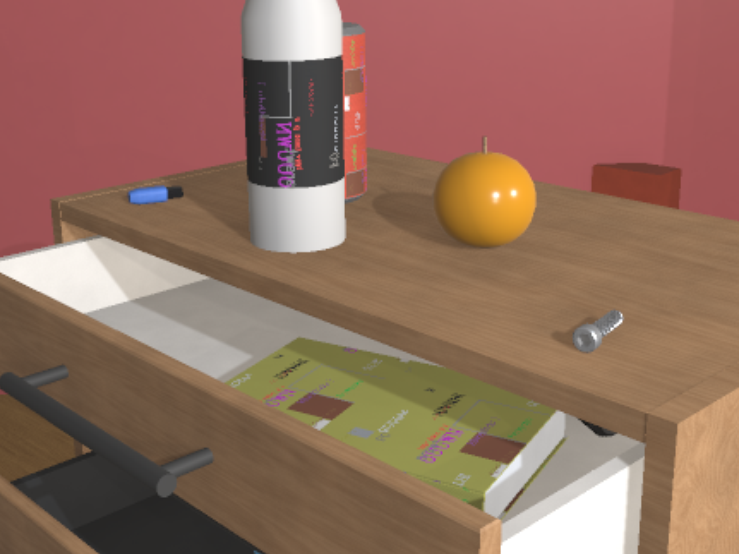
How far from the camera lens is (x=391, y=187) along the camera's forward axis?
0.794 m

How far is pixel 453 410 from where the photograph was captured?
1.849 feet

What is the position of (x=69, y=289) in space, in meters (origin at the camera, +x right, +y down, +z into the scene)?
(-0.217, 0.009, 0.766)

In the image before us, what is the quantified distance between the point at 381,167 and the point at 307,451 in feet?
1.462

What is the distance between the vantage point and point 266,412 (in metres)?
0.471

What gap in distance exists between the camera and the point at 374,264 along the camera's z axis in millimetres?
619

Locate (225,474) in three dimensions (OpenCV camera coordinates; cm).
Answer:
(-6.7, 9.1, 49.8)

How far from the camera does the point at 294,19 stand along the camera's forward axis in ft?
1.965

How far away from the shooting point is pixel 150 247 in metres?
0.685

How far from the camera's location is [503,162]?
0.626 meters

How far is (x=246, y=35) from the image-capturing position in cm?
61.5

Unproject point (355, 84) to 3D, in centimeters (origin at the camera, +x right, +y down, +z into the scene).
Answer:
(-1.0, -13.2, 72.7)

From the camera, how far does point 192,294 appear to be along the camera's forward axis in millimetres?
817
